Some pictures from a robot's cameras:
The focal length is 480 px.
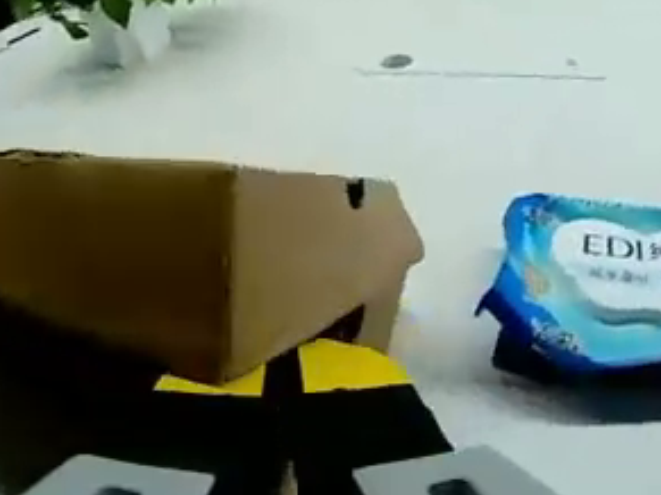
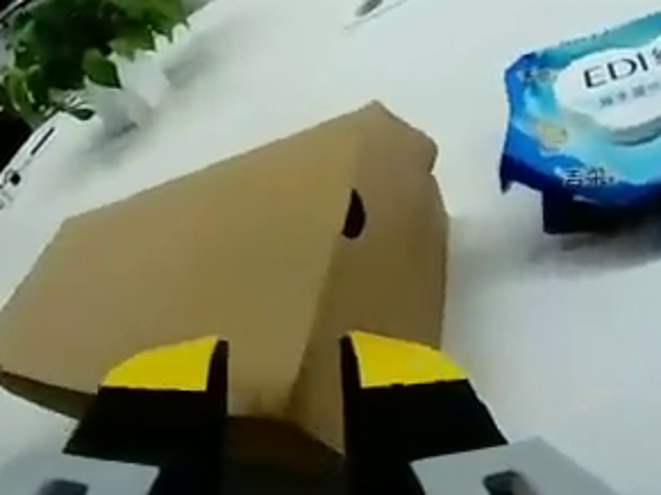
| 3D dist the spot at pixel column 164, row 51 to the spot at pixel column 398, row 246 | 107.3 centimeters. |
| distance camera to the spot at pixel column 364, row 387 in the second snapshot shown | 9.4 centimeters. |
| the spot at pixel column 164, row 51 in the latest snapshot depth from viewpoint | 105.2 centimeters. |
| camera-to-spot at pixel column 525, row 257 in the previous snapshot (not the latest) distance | 23.5 centimeters. |
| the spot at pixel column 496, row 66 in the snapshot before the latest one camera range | 49.5 centimeters. |
